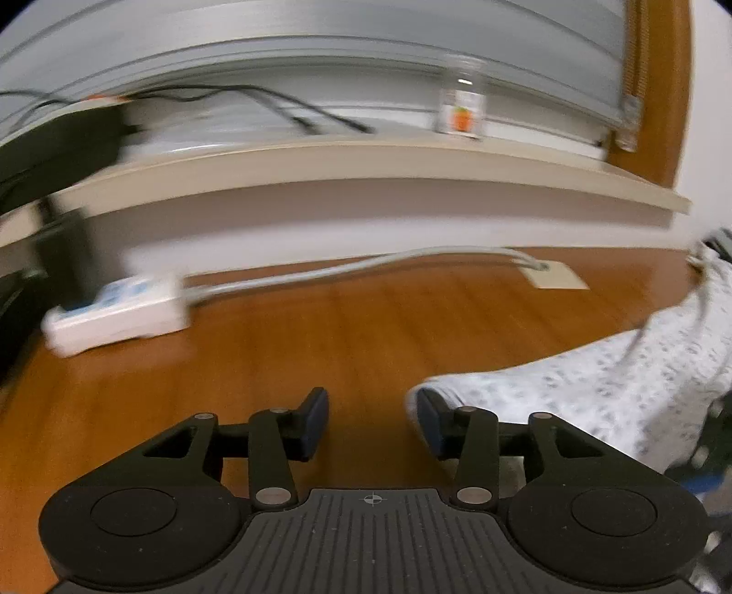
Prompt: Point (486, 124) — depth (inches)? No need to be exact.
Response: Looks like 14 inches.

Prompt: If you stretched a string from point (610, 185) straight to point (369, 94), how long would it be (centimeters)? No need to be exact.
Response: Looks like 29 centimeters.

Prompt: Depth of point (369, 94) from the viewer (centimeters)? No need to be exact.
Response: It's roughly 31 centimeters from the lens.

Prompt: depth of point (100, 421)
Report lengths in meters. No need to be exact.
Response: Depth: 0.15 meters.

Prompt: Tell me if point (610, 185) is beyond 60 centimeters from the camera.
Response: No

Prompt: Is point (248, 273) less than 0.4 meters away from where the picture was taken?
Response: Yes

